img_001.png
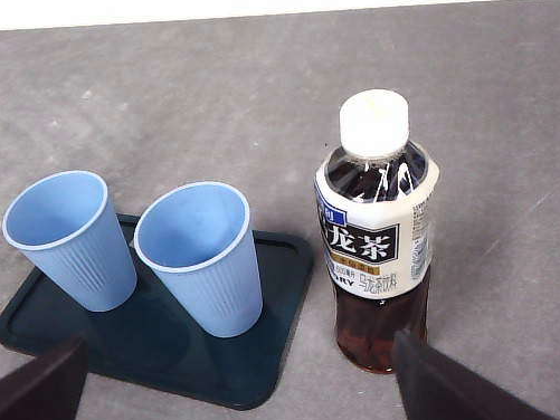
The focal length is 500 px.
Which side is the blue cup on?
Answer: Left.
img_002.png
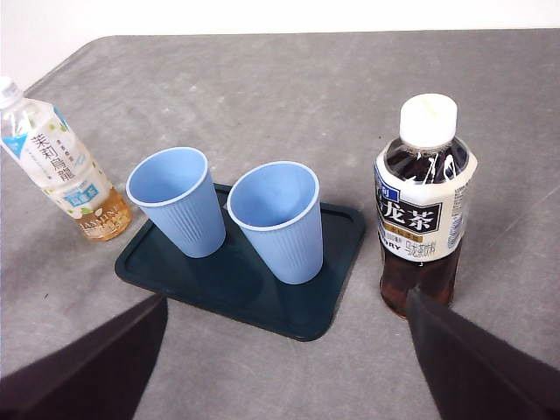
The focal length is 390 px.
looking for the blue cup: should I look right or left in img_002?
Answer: Left.
